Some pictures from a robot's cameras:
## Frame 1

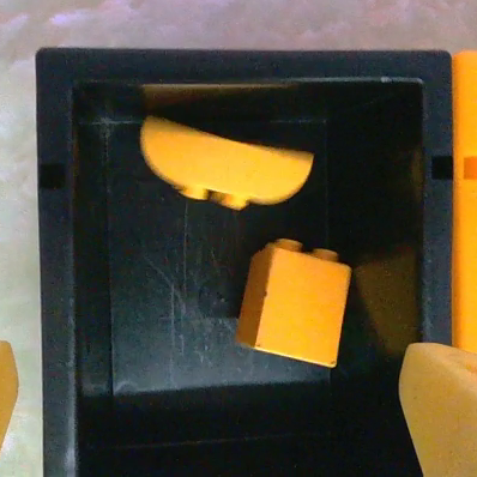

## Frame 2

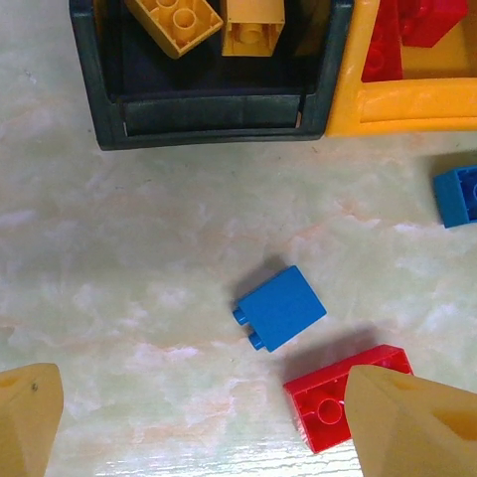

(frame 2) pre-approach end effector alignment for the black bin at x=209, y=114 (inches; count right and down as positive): [0.1, -1.2]
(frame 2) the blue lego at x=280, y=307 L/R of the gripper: right
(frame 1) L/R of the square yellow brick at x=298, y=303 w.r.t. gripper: right
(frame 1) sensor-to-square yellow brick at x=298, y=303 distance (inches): 7.1
